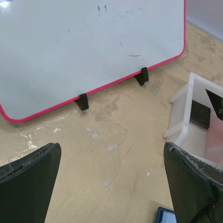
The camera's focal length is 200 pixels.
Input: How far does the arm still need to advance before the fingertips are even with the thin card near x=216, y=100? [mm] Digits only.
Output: 205
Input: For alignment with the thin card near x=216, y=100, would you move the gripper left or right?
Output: right
